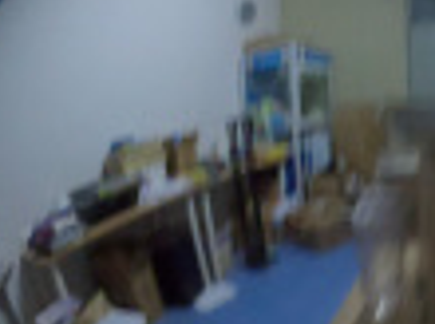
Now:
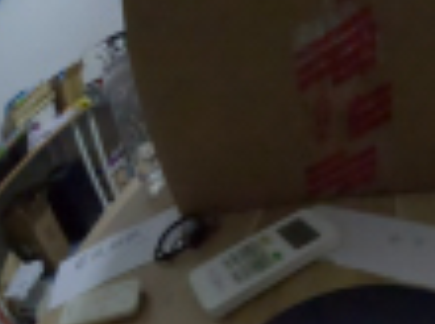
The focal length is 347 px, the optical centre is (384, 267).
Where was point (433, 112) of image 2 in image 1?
out of view
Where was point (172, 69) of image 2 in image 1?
out of view
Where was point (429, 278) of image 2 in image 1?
out of view
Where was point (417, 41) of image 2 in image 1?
out of view
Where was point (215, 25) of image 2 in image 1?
out of view
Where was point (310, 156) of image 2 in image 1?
out of view
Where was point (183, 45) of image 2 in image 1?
out of view
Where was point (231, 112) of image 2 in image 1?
out of view
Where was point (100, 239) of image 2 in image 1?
out of view
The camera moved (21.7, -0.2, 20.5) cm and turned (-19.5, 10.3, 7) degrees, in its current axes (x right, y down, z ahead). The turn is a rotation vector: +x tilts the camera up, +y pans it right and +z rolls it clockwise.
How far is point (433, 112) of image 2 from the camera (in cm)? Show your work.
In image 1: out of view, so can't triangulate
Depth ≈ 30.6 cm
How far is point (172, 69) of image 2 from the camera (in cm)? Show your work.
In image 1: out of view, so can't triangulate
Depth ≈ 22.6 cm
